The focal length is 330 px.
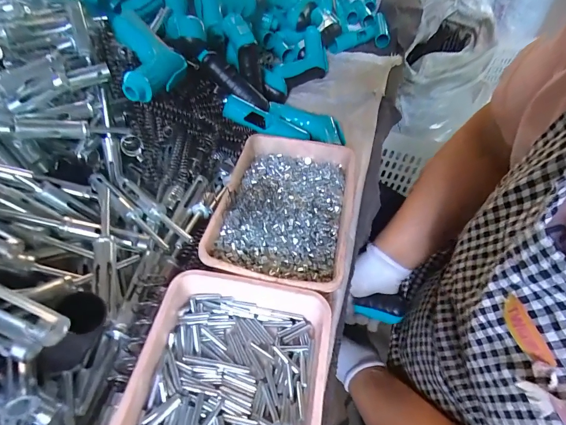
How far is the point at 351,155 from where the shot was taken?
1.322 feet

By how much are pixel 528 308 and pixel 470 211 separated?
28.2 centimetres

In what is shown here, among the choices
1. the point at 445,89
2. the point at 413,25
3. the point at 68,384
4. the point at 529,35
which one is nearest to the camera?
the point at 68,384

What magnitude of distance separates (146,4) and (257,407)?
564 millimetres

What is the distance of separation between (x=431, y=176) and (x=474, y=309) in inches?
9.55

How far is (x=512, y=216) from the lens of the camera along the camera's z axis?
0.251 metres

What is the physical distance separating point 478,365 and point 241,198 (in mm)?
263

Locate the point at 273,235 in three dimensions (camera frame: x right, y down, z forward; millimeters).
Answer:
(-10, 24, 351)

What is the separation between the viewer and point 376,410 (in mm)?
382

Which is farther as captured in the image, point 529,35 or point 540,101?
point 529,35

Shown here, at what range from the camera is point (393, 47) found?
0.687 m

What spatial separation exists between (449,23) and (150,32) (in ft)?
3.213

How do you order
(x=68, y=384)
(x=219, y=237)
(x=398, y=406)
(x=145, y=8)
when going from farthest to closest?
(x=145, y=8)
(x=398, y=406)
(x=219, y=237)
(x=68, y=384)

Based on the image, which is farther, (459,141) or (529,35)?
(529,35)

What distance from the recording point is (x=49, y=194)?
12.50 inches

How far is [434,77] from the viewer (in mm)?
797

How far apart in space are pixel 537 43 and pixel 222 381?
0.434 meters

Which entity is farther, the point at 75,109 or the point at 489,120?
the point at 489,120

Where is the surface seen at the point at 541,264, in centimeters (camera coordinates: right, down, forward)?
(14.5, 2.9, 18.4)

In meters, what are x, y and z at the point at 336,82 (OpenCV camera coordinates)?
(0.099, -0.240, 0.606)

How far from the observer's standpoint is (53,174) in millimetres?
368

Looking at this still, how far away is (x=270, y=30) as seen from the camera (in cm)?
65.4

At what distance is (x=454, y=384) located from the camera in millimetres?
308
